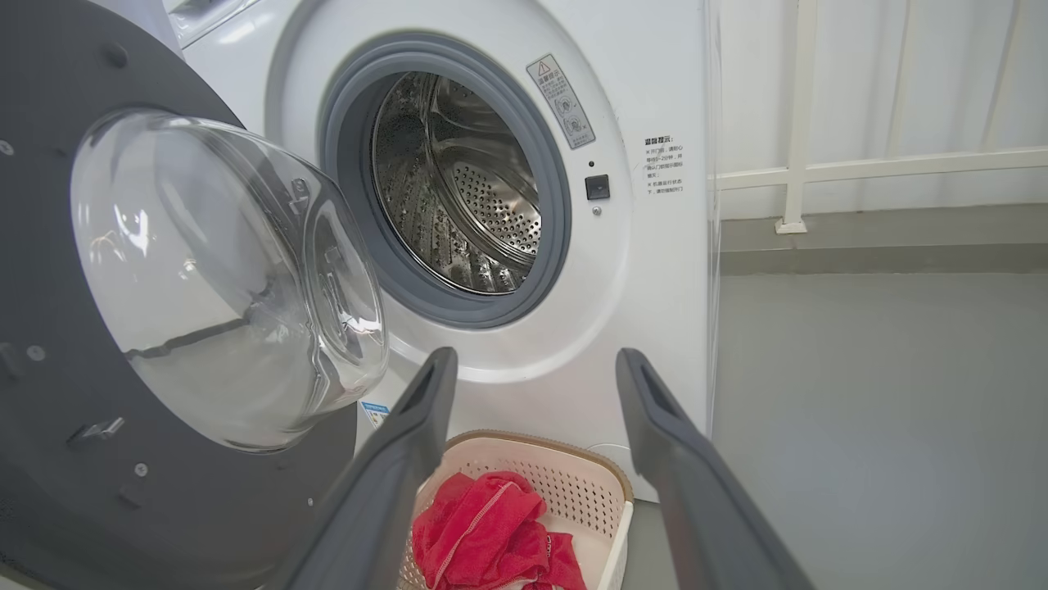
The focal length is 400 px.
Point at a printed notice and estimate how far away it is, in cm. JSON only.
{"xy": [664, 152], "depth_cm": 31.6}
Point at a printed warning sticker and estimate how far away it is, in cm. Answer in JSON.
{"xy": [544, 70], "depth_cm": 33.5}
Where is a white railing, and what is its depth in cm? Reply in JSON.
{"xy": [802, 173], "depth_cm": 92.4}
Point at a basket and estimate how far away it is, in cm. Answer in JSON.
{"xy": [580, 482], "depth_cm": 49.9}
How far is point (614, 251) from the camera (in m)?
0.391
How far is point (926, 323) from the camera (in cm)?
75.9
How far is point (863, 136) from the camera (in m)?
0.899
